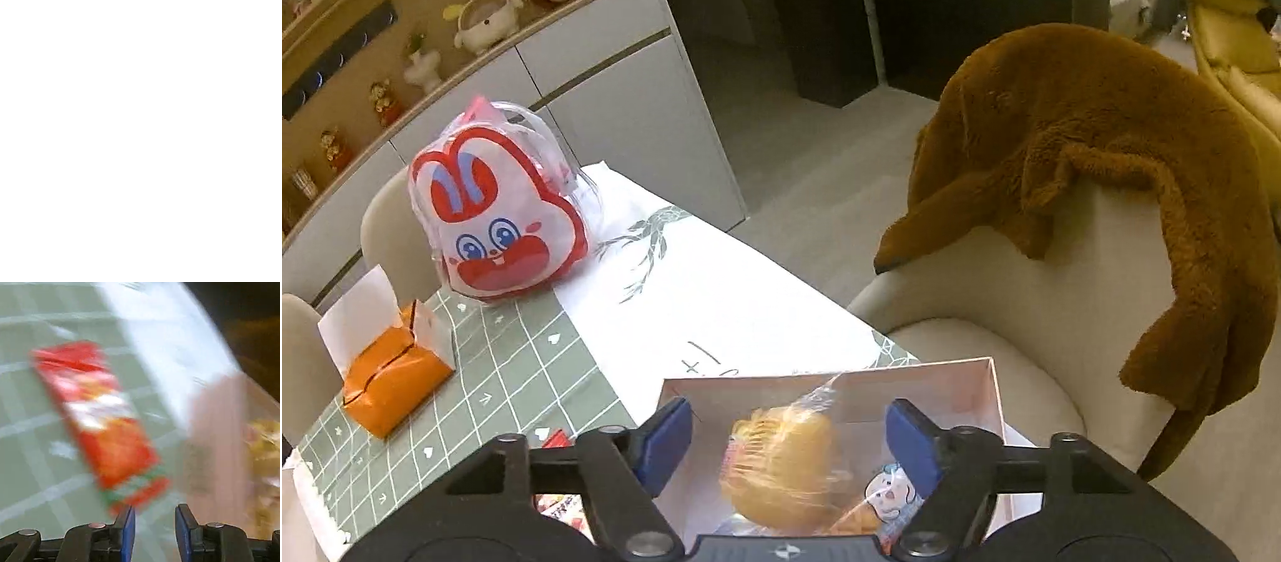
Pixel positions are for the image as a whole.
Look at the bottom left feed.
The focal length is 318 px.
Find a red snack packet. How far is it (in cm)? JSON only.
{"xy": [106, 423], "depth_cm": 22.9}
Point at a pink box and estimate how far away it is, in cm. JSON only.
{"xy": [216, 448], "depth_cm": 26.5}
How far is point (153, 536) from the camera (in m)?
0.223
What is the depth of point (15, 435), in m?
0.188
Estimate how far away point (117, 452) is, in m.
0.225
